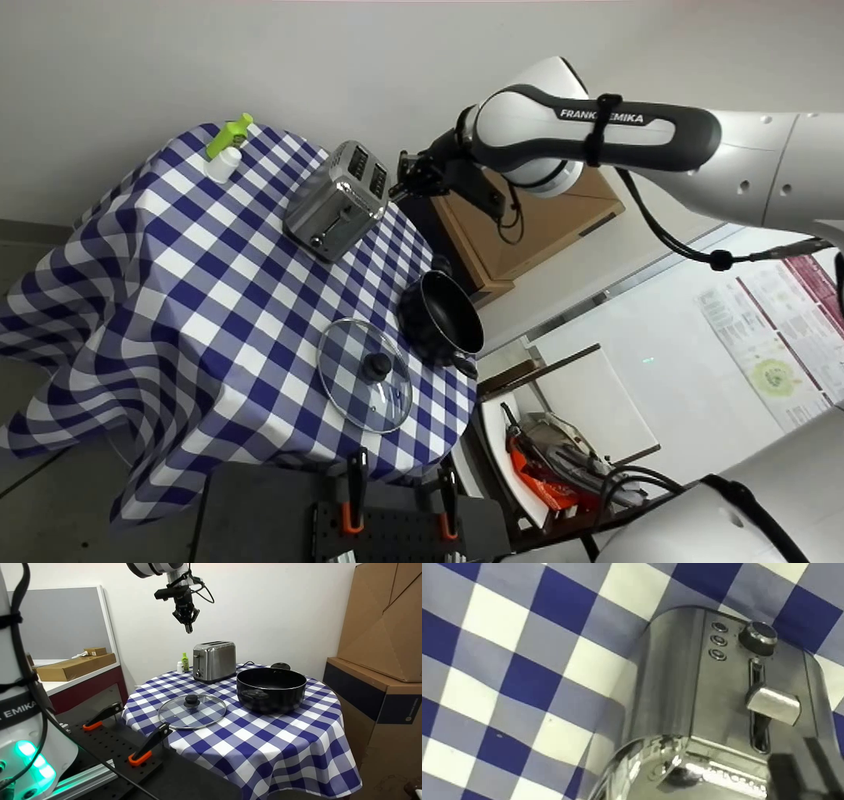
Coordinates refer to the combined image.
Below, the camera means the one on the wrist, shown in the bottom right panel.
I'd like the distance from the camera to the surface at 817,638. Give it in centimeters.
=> The camera is 40.7 cm from the surface at 817,638.
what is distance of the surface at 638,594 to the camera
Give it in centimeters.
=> About 41.5 cm from the camera.
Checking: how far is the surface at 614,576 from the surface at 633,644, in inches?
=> That's roughly 2.2 in.
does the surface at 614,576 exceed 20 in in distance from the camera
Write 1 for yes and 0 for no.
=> 0
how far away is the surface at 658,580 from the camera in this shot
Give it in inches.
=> Close to 16.0 in.
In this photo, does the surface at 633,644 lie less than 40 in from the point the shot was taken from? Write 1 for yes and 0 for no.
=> 1
